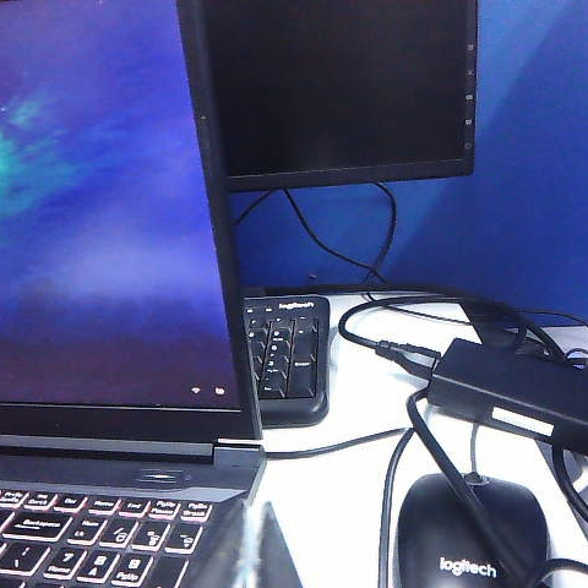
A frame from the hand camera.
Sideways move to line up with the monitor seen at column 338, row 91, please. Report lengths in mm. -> 24 millimeters right
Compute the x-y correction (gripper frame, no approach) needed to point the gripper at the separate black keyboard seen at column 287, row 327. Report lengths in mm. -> 12 millimeters left and 169 millimeters down
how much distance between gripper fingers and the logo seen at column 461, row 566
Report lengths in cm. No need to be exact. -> approx. 14 centimeters
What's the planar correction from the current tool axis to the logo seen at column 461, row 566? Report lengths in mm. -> 65 millimeters right and 113 millimeters down
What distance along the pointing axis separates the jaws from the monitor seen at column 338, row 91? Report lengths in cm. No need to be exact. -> approx. 34 centimeters
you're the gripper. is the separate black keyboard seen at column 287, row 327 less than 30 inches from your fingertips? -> yes
